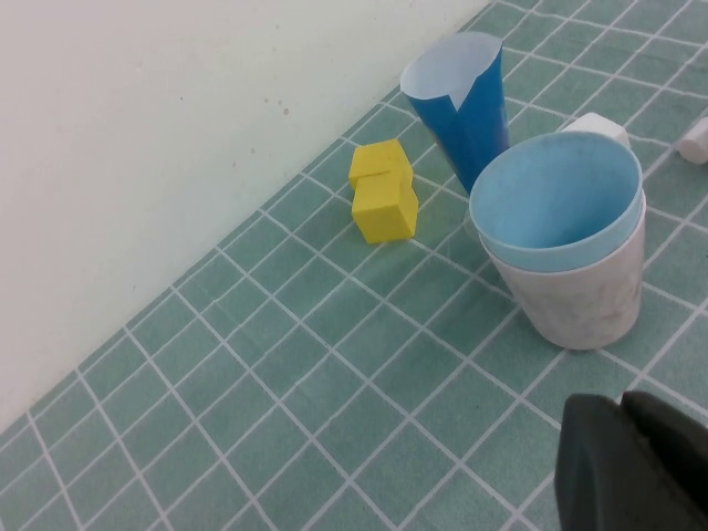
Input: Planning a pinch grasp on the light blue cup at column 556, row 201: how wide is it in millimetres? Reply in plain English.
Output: Side to side, the width of the light blue cup at column 556, row 201 is about 79 mm.
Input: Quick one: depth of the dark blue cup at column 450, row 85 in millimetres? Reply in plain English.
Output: From where the picture was taken, the dark blue cup at column 450, row 85 is about 378 mm away.
